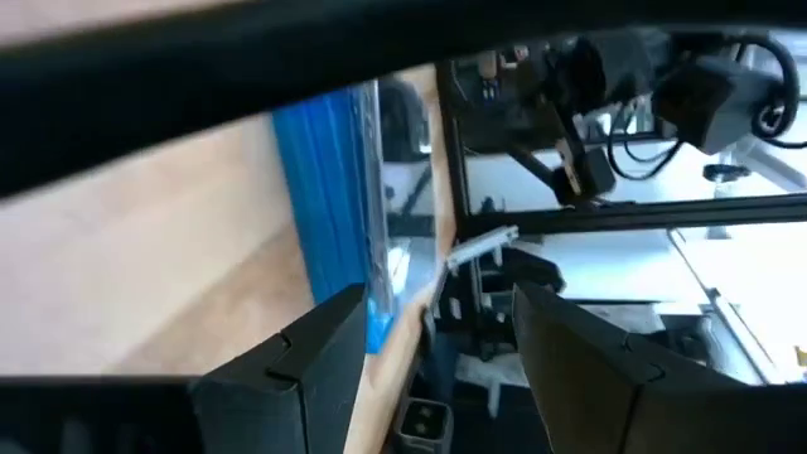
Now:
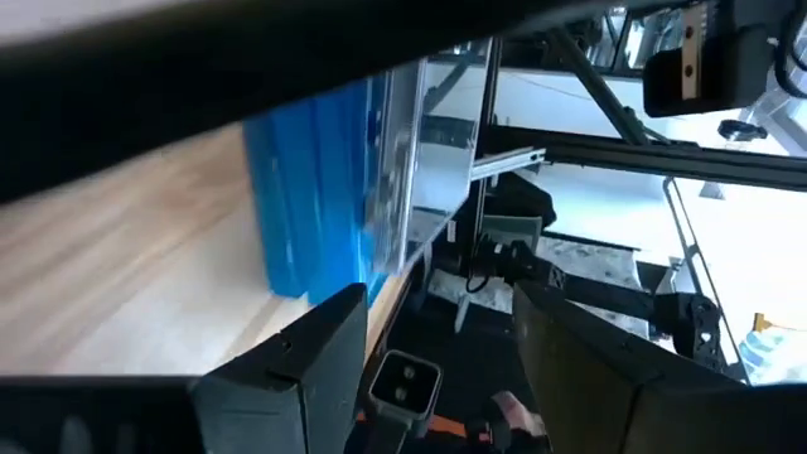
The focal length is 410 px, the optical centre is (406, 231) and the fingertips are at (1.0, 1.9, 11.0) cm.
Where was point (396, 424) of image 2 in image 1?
[421, 451]
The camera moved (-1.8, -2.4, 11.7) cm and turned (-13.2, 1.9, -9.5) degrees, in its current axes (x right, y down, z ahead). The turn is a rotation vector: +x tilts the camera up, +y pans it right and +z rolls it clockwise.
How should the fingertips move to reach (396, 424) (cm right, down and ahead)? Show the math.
Match in image 1: (421, 451)
Lens distortion: small
Without the rotation = (421, 451) rotated by (13.2, -1.9, 9.5) degrees = (381, 340)
Shift in y = 340 - 424 = -84 px
Pixels from centre = 340 - 231 = 109 px
Depth = (focal length * move down - pixels from centre * move ahead) / shift = (410 * (-2.4) - 109 * 11.7) / (-84) = (-984 - 1275.3) / (-84) = -2259.3 / (-84) = 26.9 cm
Right of the camera = (x - centre x) * depth / focal length = (396 - 406) * 26.9 / 410 = -0.7 cm
Down from the camera = (y - centre y) * depth / focal length = (424 - 231) * 26.9 / 410 = 12.7 cm
Offset = (right, down, depth) - fingertips = (-0.7, 12.7, 26.9) - (1.0, 1.9, 11.0) = (-1.7, 10.8, 15.9) cm
Would the fingertips close on that exact spot? no
